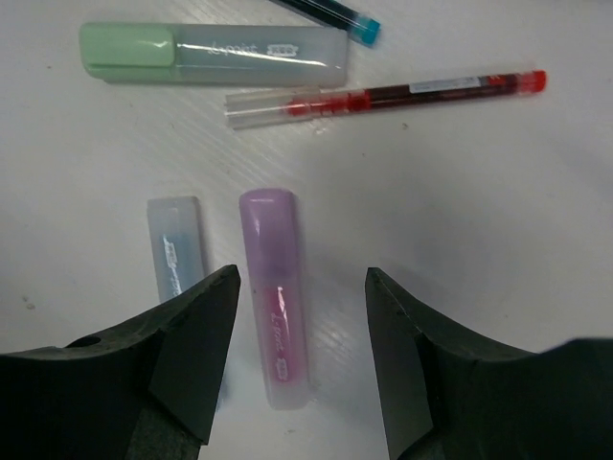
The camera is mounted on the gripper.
Would a 10 mm slot accommodate the purple stick near <276, 298> widthwise?
[A] Yes [B] No
B
Using depth, how far is the red pen near <383, 96> from the dark-blue pen near <335, 17>?
[A] 40 mm [B] 20 mm
A
What depth would a depth sensor at the camera report for the green stick near <212, 53>?
[A] 250 mm [B] 381 mm [C] 108 mm [D] 164 mm
D
Identify the one closer to the camera: the red pen near <383, 96> or the purple stick near <276, 298>.
[A] the red pen [B] the purple stick
A
The green stick near <212, 53> — how long is it?
[A] 215 mm [B] 118 mm [C] 64 mm
B
which one closer to camera, the dark-blue pen near <335, 17> or the blue stick near <177, 244>?
[A] the dark-blue pen [B] the blue stick
A
